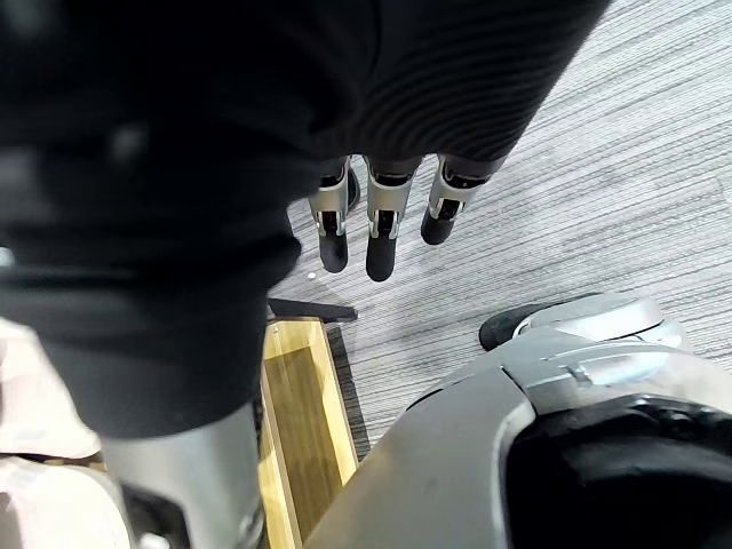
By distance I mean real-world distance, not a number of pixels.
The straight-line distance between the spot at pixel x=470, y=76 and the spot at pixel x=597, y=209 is fifty-one centimetres.
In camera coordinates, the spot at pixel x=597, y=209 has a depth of forty-six centimetres.
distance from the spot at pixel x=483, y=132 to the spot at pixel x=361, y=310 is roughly fifty-two centimetres
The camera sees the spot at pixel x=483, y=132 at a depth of eight centimetres.
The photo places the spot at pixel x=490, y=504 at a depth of seven centimetres.
